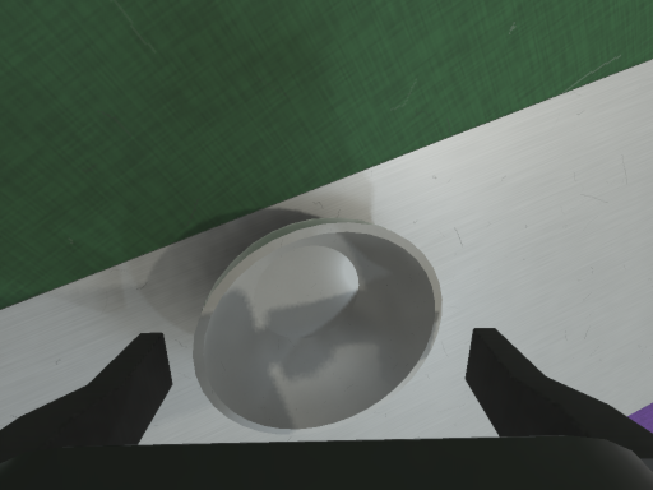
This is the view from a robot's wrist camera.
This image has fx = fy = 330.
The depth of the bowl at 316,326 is 14.9 centimetres.
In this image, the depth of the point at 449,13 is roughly 11.7 centimetres.
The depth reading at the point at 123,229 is 11.5 centimetres.
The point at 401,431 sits 20.7 centimetres from the camera.
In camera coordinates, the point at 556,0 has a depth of 12.6 centimetres.
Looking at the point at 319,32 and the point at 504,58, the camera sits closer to the point at 319,32.
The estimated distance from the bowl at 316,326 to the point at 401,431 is 11.1 centimetres.
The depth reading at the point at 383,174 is 13.3 centimetres.
